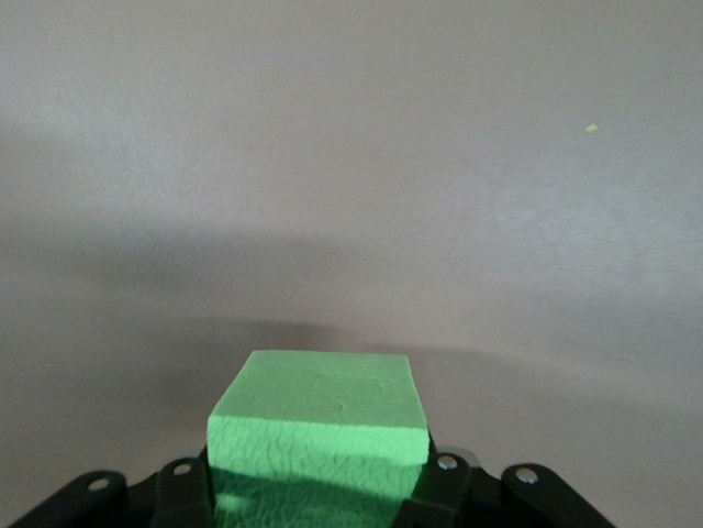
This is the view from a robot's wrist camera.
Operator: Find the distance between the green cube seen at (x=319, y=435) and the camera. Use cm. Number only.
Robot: 11.2
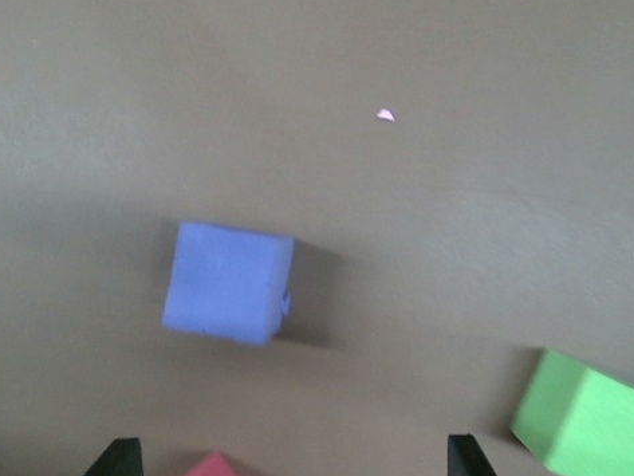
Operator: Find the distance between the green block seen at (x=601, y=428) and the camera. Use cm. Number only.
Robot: 27.3
